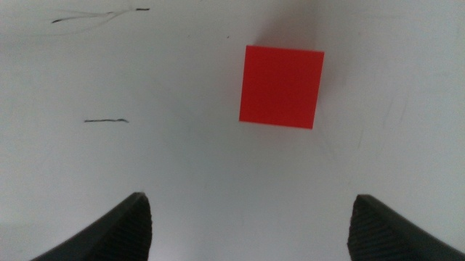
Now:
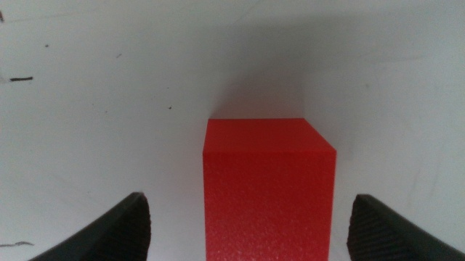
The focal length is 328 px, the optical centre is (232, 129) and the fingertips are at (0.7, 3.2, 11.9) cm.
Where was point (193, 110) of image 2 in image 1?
[242, 40]
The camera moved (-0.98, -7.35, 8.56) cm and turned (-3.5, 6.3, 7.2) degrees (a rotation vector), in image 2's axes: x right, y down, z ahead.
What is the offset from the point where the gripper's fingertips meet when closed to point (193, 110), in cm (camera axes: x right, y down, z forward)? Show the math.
Match in image 1: (242, 40)
Lens distortion: small
Without the rotation = (242, 40) rotated by (3.5, -6.3, -7.2) degrees = (193, 19)
Disparity in y = 19 - 110 = -91 px
Pixels from centre = 19 - 129 = -110 px
Depth = (focal length * move down - pixels from centre * move ahead) / disparity = (328 * (-7.35) - (-110) * 8.56) / (-91) = (-2410.8 - (-941.6)) / (-91) = -1469.2 / (-91) = 16.1 cm
Right of the camera = (x - centre x) * depth / focal length = (193 - 232) * 16.1 / 328 = -1.9 cm
Down from the camera = (y - centre y) * depth / focal length = (110 - 129) * 16.1 / 328 = -0.9 cm
From the fingertips = (right, down, depth) - fingertips = (-1.9, -0.9, 16.1) - (0.7, 3.2, 11.9) = (-2.6, -4.1, 4.2) cm
Between the fingers? no
